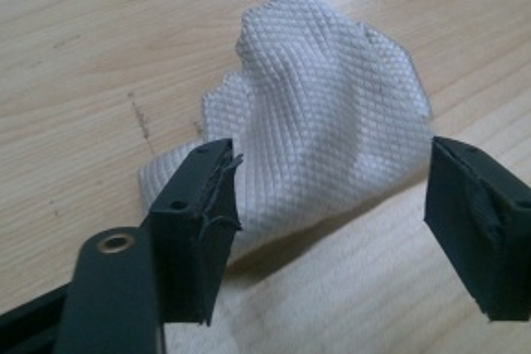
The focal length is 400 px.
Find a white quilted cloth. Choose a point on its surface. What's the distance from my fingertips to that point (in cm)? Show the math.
Where the fingertips would meet: pixel (325, 172), depth ~ 11.4 cm
White quilted cloth: pixel (321, 107), depth ~ 13.7 cm
Ahead = object depth - fingertip depth = 13.7 - 11.4 = 2.3 cm
Right of the fingertips ~ 0.1 cm
Down from the fingertips ~ -2.0 cm
Total distance = sqrt(ahead**2 + right**2 + down**2) = sqrt(2.3**2 + 0.1**2 + (-2.0)**2) = 3.0 cm
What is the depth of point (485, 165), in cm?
8.6
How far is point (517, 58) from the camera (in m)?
0.19
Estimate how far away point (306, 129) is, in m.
0.13
